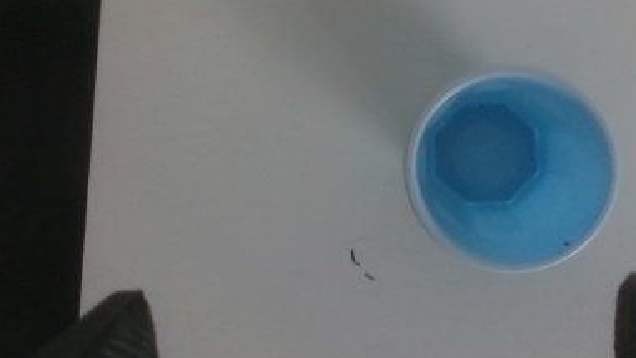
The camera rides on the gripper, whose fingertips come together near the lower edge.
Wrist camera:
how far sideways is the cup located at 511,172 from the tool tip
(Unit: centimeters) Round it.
right: 6 cm

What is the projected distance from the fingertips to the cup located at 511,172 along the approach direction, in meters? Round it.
0.21 m

